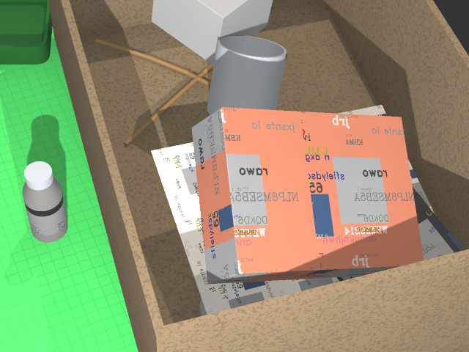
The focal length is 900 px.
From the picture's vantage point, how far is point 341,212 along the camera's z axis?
0.869 m

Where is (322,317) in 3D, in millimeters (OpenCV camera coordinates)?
(79, 127, 809)

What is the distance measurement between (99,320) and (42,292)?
0.075 metres

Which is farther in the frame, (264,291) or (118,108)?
(118,108)

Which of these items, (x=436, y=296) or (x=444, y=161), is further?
(x=444, y=161)

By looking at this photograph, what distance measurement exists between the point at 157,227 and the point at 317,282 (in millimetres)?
212

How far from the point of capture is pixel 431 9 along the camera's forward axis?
1.001 m

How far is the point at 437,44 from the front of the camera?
3.292 feet

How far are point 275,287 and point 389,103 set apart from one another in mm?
337

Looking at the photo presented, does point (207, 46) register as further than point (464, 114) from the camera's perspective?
Yes

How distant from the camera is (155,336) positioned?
2.444 feet

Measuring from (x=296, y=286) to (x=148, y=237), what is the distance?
198 millimetres

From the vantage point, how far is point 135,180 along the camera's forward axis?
3.640ft

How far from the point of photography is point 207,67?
1223 millimetres

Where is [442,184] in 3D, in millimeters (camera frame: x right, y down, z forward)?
(246, 10, 1068)

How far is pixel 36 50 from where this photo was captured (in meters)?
1.206

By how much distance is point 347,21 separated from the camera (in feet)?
4.095

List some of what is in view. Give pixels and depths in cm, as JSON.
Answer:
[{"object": "box", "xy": [303, 195], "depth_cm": 85.3}, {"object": "mug", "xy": [246, 73], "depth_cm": 99.6}]
